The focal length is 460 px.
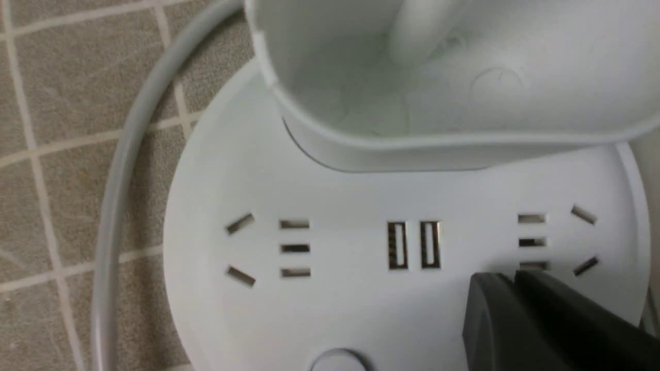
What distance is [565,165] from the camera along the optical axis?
12.7 cm

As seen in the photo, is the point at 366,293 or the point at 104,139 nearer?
the point at 366,293

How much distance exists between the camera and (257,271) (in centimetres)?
12.2

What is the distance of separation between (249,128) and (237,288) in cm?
4.2

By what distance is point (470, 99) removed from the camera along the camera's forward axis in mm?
126

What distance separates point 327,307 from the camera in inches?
4.83

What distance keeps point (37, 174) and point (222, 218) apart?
0.069 m

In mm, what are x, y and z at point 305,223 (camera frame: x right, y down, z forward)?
(-7, 9, 123)

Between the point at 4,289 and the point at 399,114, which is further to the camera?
the point at 4,289

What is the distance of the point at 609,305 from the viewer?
0.127 meters

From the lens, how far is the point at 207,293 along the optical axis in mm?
122

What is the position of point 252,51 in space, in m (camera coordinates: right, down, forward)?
(-0.025, -0.045, 0.149)

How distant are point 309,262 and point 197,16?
0.283ft

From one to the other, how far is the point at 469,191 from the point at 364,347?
0.050 meters

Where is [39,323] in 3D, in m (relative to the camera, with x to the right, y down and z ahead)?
(-0.091, 0.042, 0.146)

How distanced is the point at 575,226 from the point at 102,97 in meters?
0.145

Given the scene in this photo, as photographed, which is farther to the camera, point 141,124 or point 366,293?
point 141,124

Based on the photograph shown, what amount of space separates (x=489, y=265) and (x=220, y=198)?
7.4cm

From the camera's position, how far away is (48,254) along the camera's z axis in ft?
0.479

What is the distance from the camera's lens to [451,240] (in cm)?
12.5

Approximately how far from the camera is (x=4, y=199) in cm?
14.6
